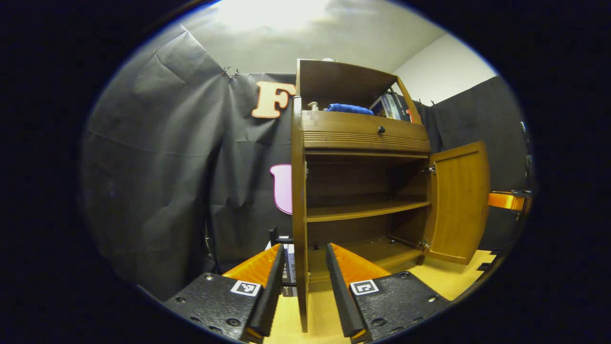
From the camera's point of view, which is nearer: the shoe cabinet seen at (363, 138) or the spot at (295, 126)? That would be the spot at (295, 126).
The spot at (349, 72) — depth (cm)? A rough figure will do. That's 58 cm.
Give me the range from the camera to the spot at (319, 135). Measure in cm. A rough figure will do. 43 cm.
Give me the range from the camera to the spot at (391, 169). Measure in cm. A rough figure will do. Roughly 75 cm.
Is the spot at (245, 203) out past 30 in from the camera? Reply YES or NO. NO
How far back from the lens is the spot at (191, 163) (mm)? It's roughly 498 mm from the lens.
